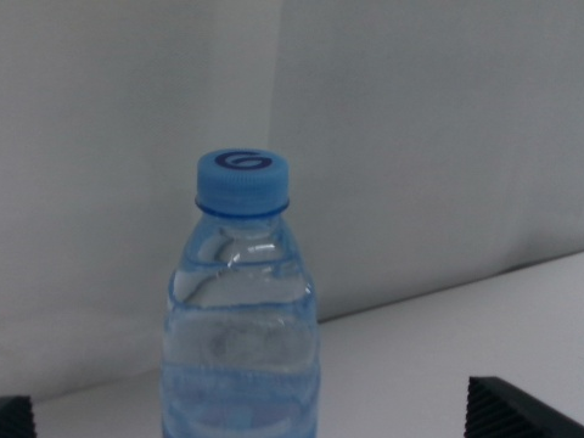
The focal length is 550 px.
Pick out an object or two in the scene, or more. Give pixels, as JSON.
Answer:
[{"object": "water bottle", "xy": [241, 309]}, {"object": "blue cap", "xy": [241, 183]}]

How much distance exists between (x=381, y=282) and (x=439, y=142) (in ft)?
0.335

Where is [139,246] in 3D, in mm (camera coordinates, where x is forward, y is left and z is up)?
(266, 74, -13)

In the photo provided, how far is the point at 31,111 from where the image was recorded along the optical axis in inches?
8.32

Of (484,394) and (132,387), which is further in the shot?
(132,387)

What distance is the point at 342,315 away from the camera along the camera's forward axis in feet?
1.202

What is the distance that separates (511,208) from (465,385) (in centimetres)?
16.4

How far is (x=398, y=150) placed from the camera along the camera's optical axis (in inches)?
12.84

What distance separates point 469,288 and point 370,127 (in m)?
0.168

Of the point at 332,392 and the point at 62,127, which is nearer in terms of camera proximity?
the point at 62,127

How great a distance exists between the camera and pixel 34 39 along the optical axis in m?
0.200

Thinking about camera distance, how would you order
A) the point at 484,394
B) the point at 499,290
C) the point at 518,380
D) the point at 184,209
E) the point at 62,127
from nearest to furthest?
the point at 484,394, the point at 62,127, the point at 184,209, the point at 518,380, the point at 499,290

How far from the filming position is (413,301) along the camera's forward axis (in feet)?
1.245

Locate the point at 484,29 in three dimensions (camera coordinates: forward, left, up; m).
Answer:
(0.316, -0.108, 0.106)

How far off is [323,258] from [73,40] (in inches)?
7.46

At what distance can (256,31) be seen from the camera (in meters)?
0.243

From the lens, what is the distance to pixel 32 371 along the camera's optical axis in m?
0.270

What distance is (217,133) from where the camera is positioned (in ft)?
0.841
